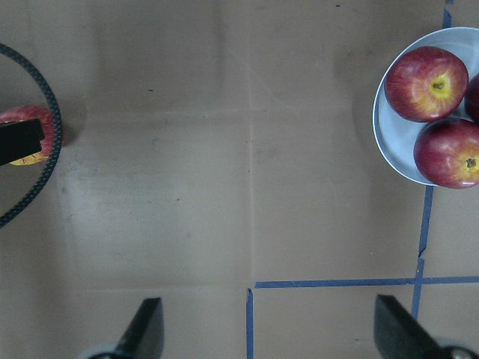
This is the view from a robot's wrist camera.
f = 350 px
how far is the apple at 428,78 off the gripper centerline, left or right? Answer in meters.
Just about 0.176 meters to the right.
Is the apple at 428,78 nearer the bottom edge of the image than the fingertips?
Nope.
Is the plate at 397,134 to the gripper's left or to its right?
The plate at 397,134? right.
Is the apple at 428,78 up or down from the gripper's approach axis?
Move up.
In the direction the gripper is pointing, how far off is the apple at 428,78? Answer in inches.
8.2 inches or so.
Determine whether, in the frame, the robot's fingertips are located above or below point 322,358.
The robot's fingertips appear above point 322,358 in the frame.
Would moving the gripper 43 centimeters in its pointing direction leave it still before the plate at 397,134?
Nope
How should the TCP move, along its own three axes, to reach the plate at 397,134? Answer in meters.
Move the gripper 0.179 meters to the right, 0.087 meters up and 0.283 meters forward.
